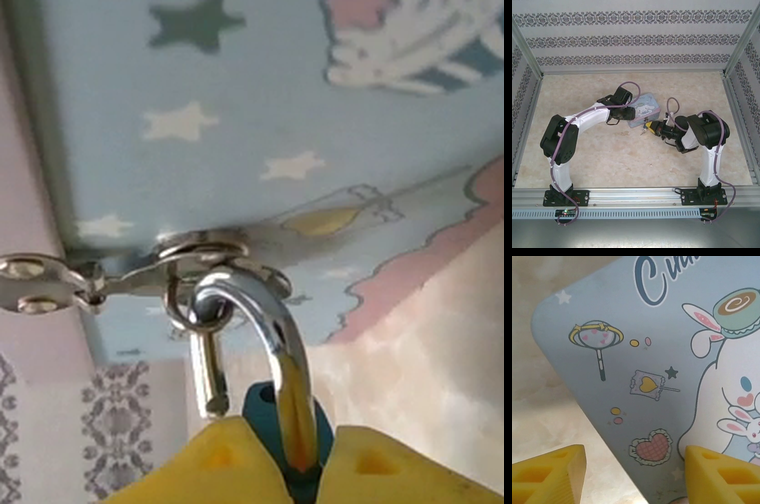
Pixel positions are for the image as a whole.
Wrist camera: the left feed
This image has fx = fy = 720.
Estimate depth: the point at [106, 232]. Answer in cm. Roughly is fine. Approx. 9 cm
What's the camera's distance to the padlock seen at [270, 414] in cm? Roughly is fine. Approx. 9 cm
What's the distance to the point at [501, 71] from the camera position in cm? Roughly is fine. Approx. 6 cm
Between the point at [342, 441] and the padlock seen at [270, 414], how far is it in cm? Roughly is fine. Approx. 1 cm
please estimate depth for the point at [342, 441]
Answer in cm. Roughly is fine. Approx. 9 cm
For the point at [135, 377] and the point at [171, 44], which is farther from the camera? The point at [135, 377]
